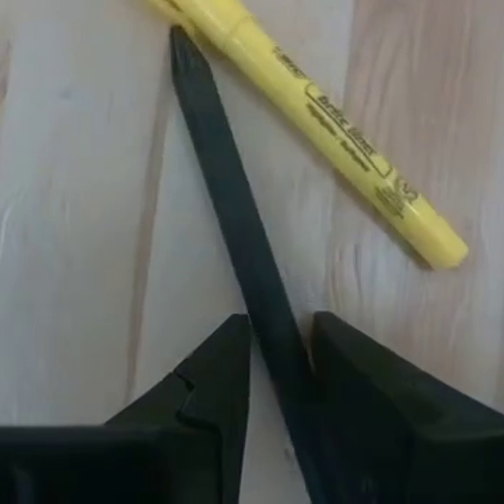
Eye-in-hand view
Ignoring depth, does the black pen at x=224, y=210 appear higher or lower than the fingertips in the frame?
The black pen at x=224, y=210 is higher in the frame.
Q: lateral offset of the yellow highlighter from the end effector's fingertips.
I'd say 5mm to the right.
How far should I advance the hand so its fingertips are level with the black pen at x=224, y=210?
The black pen: 7mm.
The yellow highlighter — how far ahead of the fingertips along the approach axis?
Roughly 13mm ahead of the tips.
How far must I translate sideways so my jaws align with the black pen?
Just about 14mm to the left.
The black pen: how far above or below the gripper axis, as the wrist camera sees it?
Around 28mm up, I think.
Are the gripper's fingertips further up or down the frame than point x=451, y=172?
In the frame, the gripper's fingertips appear further down.
